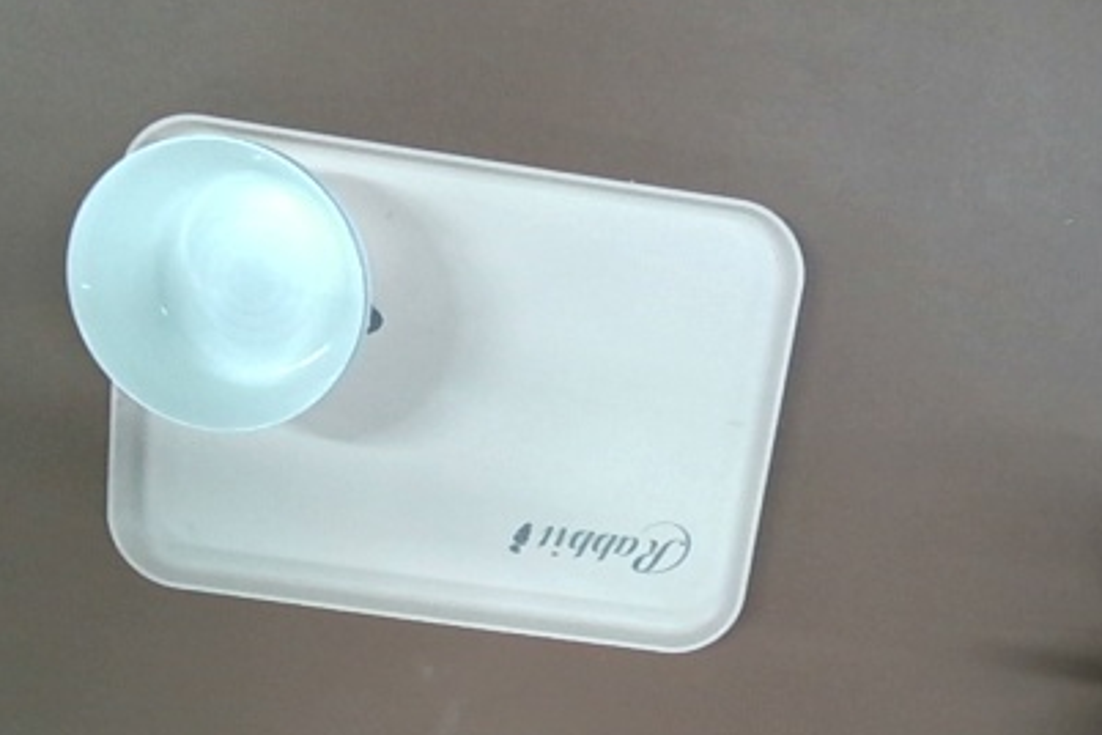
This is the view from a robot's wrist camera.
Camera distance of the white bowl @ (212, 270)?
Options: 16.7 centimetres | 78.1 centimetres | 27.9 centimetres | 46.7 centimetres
46.7 centimetres
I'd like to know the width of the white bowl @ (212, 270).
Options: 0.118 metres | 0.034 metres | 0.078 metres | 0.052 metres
0.118 metres
